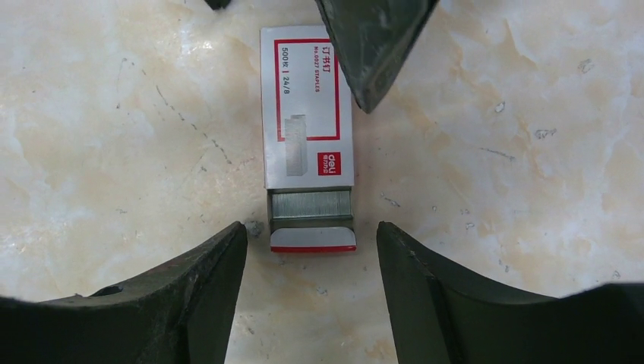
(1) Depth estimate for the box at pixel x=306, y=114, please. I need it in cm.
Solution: 14.1 centimetres
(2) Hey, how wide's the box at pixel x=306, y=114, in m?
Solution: 0.038 metres
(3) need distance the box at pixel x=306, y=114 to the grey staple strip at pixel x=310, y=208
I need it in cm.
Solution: 4.2 centimetres
